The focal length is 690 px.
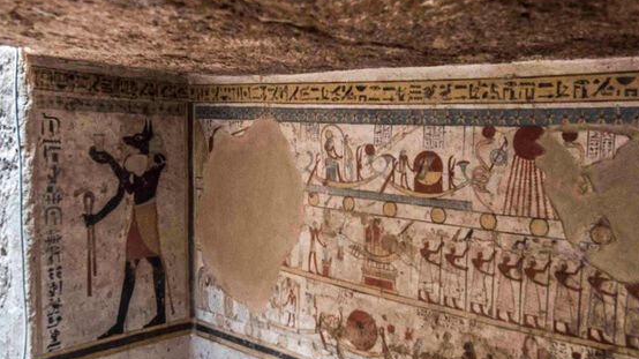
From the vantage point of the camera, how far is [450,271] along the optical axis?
2.54 metres

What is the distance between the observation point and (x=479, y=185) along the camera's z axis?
245 cm

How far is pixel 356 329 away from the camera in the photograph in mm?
2853

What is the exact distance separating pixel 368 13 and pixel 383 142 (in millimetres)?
1147

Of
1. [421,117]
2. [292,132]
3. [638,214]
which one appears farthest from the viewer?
[292,132]

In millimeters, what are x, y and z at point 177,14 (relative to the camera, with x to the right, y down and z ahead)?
(-352, -402, 1694)

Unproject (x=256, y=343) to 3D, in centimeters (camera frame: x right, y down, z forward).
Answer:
(-31, 79, 326)

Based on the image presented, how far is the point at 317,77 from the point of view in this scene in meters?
2.97

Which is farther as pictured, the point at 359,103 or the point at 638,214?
the point at 359,103

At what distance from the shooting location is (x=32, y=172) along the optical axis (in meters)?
2.86

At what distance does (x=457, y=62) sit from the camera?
2.46 m

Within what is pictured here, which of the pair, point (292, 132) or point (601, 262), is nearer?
point (601, 262)

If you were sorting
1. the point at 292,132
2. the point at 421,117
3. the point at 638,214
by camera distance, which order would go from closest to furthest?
1. the point at 638,214
2. the point at 421,117
3. the point at 292,132

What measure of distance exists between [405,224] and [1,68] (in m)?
1.83

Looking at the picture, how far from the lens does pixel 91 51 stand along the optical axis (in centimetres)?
256

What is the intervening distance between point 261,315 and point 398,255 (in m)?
0.87

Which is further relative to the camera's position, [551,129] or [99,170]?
[99,170]

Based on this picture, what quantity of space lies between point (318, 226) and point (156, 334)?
1.09 meters

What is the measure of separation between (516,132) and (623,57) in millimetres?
404

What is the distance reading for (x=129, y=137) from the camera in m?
3.25

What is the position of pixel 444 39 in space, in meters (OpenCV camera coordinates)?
(0.35, -0.39, 1.97)

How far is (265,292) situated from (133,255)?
67 centimetres

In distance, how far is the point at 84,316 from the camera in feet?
10.1
